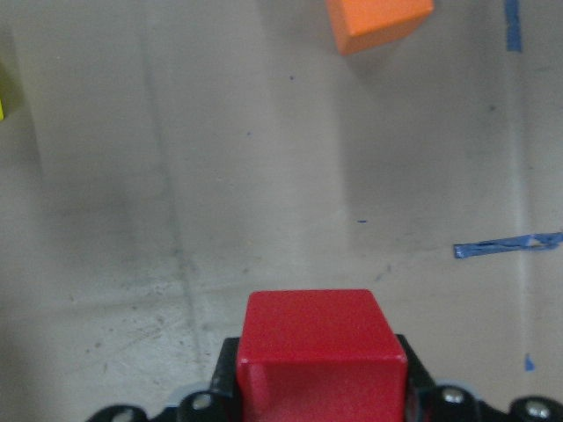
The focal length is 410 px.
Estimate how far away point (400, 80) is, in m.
0.281
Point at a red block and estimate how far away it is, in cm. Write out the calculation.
Location: (321, 358)
Endpoints: (237, 356), (405, 356)
Apparent size = 405 − 237 = 168 px
Actual size ≈ 5.0 cm
Depth = focal length × actual size / apparent size = 410 × 5.0 / 168 = 12.2 cm
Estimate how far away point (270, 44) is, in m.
0.279
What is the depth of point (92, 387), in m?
0.320
